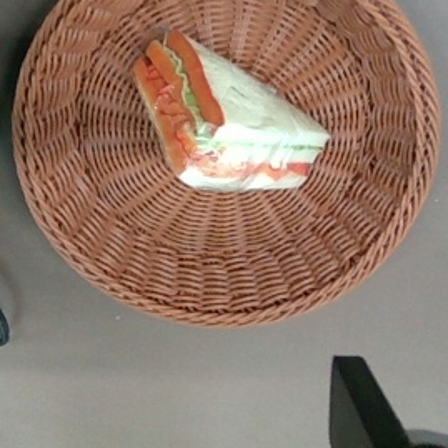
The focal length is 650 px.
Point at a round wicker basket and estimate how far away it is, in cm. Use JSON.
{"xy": [94, 34], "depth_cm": 44.9}
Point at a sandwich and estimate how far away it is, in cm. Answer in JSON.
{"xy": [224, 122], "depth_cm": 35.5}
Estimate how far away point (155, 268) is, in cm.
51.5
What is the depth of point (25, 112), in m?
0.438
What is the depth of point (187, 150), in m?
0.366
